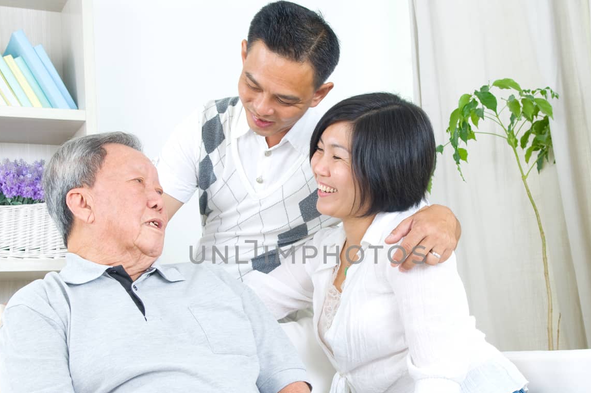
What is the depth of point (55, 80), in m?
2.424
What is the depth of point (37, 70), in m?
2.404
